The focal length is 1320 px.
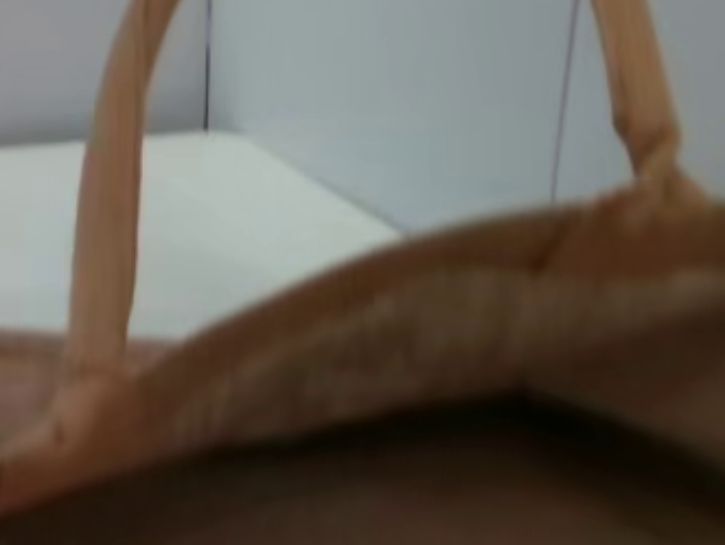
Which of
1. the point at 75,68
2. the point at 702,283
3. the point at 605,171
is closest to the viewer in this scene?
the point at 702,283

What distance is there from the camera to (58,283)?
25.60 inches

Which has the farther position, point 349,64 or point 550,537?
point 349,64

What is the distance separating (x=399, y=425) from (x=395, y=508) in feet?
0.197

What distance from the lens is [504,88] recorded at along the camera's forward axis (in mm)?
671

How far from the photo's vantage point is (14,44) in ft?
2.846

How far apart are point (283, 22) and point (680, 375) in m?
0.479

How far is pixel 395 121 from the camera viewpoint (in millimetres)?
761

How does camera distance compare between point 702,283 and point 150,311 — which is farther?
point 150,311

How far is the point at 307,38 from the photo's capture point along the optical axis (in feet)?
2.729

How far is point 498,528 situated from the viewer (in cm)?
45.0

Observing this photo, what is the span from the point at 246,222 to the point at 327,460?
0.306 m

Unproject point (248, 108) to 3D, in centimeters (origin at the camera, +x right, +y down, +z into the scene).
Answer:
(-7.9, -11.5, 91.8)

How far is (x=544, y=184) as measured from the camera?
2.158ft

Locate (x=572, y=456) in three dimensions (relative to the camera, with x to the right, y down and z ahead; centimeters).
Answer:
(7.6, 6.7, 49.9)

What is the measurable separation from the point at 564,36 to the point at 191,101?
0.409 metres

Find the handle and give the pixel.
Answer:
(167,14)

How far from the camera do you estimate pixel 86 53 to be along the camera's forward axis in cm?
89.8
